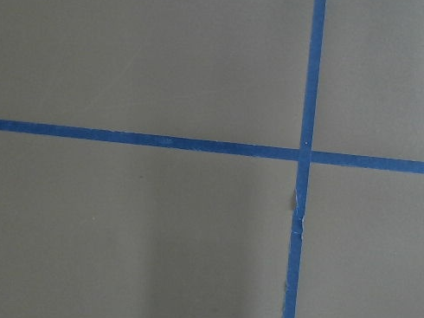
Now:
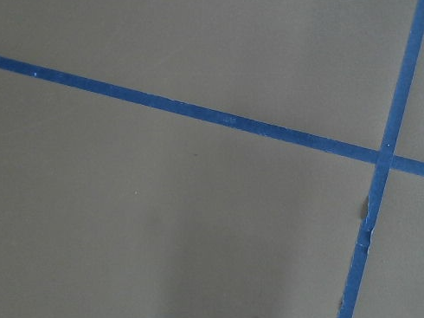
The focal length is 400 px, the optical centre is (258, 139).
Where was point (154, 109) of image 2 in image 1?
[98, 142]
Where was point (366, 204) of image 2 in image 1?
[294, 196]
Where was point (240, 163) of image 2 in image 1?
[181, 178]
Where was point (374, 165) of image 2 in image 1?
[296, 162]
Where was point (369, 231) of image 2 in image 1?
[301, 220]
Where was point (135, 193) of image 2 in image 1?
[93, 219]
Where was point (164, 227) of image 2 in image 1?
[123, 244]
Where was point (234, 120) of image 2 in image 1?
[170, 141]
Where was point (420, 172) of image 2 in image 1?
[336, 162]
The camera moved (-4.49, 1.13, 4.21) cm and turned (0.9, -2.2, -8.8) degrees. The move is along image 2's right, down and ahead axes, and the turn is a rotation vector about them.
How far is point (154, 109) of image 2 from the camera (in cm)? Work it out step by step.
Match in image 1: (98, 142)
Lens distortion: small
With the camera's turn undone = (98, 142) rotated by (-0.9, 2.2, 8.8) degrees = (116, 125)
Parallax in x = 116 - 154 = -38 px
Pixels from centre = 116 - 258 = -142 px
Depth = (focal length * move right - pixels from centre * move ahead) / parallax = (400 * (-4.49) - (-142) * 4.21) / (-38) = (-1796 - (-597.82)) / (-38) = -1198.18 / (-38) = 31.5 cm
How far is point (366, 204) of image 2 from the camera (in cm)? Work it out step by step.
Match in image 1: (294, 196)
Lens distortion: small
With the camera's turn undone = (294, 196) rotated by (-0.9, 2.2, 8.8) degrees = (300, 209)
Parallax in x = 300 - 366 = -66 px
Pixels from centre = 300 - 258 = 42 px
Depth = (focal length * move right - pixels from centre * move ahead) / parallax = (400 * (-4.49) - 42 * 4.21) / (-66) = (-1796 - 176.82) / (-66) = -1972.82 / (-66) = 29.9 cm
